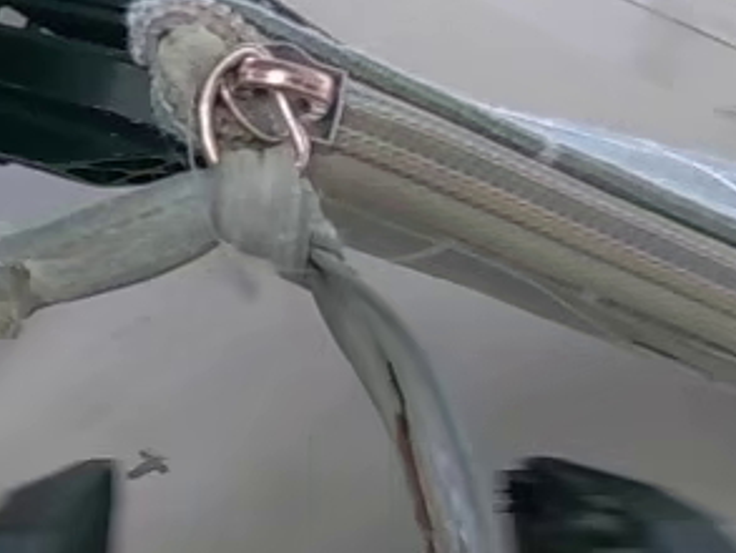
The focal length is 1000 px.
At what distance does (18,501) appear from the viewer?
0.262 feet

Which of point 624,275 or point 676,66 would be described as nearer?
point 624,275

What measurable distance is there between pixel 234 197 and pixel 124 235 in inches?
0.69

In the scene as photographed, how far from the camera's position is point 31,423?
0.199 metres

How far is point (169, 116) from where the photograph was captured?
10.2cm

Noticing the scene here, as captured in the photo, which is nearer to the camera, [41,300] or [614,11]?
[41,300]

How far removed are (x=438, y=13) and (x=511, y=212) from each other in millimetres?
220

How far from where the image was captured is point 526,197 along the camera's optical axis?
0.105 metres

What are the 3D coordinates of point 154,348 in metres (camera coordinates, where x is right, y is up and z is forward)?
(-0.047, -0.015, 0.212)

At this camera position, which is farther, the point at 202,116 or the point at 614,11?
the point at 614,11

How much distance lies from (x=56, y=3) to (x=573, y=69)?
0.656 feet

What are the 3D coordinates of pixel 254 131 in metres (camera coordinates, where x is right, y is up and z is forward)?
(-0.011, 0.014, 0.098)

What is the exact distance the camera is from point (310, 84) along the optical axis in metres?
0.098

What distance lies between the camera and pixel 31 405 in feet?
0.664

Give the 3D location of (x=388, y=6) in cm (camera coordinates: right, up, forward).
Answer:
(0.5, 8.1, 31.4)

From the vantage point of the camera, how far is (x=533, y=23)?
1.026 ft

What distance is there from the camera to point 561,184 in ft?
0.348

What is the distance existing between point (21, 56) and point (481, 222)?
6.4 centimetres

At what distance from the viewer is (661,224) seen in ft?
0.359

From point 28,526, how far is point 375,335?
0.144 ft
